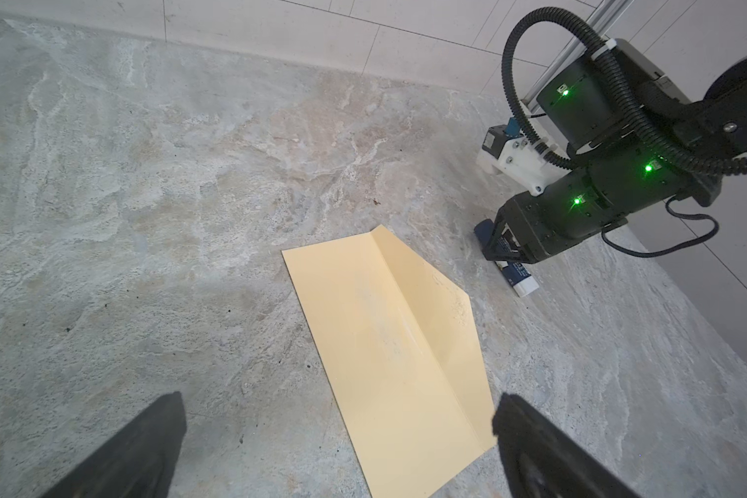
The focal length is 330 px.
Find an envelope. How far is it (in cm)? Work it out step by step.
Location: (390, 317)
Edge pixels: (330, 383), (476, 330)
Span in pixels = √((476 − 330)² + (383 − 330)²) = 155 px
True span ≈ 14.7 cm
Depth = focal length × true span / span in pixels = 330 × 14.7 / 155 = 31.3 cm
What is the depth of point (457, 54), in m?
0.66
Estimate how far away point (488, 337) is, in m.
0.36
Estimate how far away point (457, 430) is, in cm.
28.8
